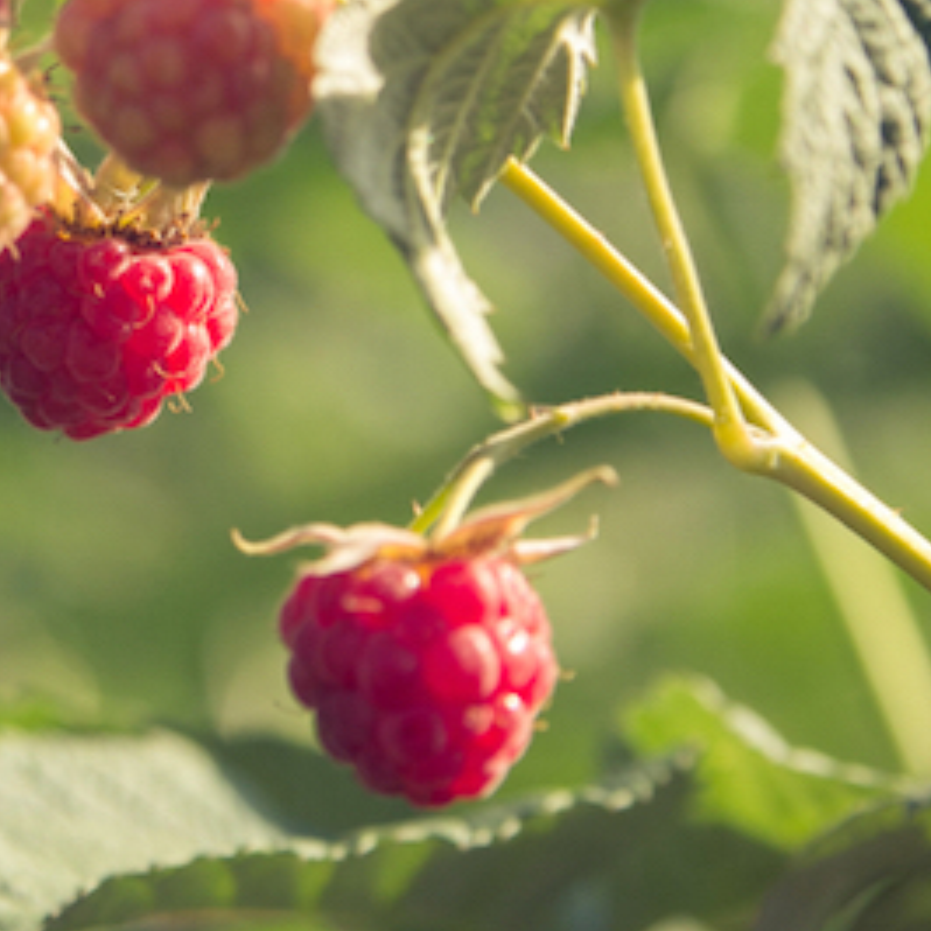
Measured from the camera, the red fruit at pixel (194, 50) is 16.0 centimetres away.
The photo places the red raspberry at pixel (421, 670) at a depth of 18.2 centimetres.
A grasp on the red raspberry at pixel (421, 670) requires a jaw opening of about 1.9 centimetres.
